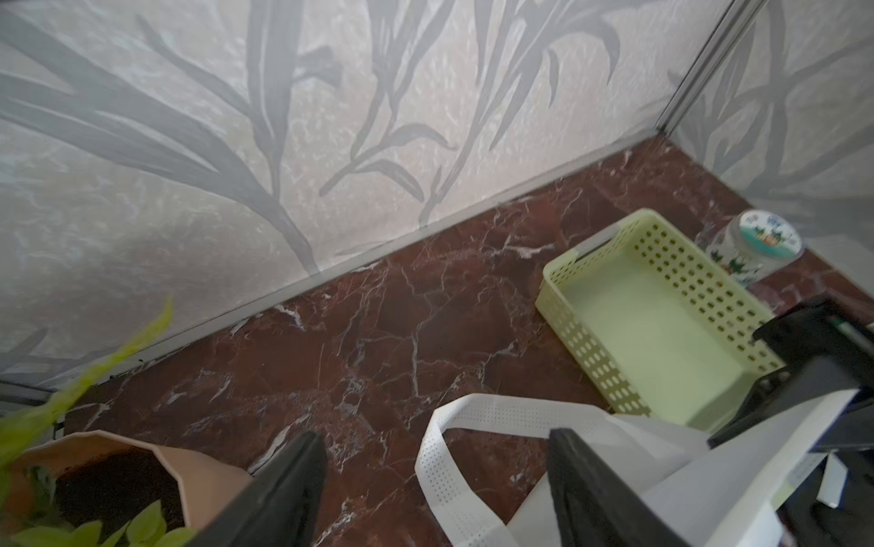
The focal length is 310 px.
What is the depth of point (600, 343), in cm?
35.5
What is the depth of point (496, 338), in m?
0.445
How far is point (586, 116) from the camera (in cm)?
56.9
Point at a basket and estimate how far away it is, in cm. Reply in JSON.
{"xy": [651, 316], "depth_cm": 45.6}
